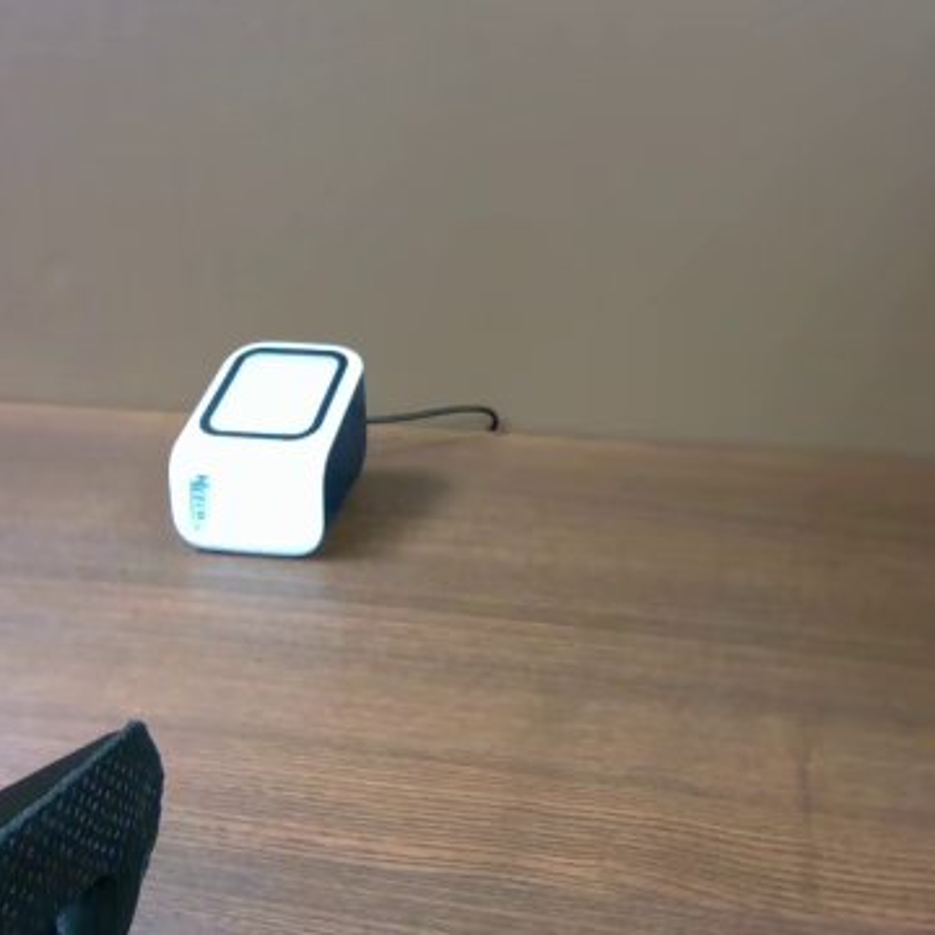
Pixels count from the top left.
State the distance between the gripper fingertips and the scanner. Report lengths in centimeters.
40.5
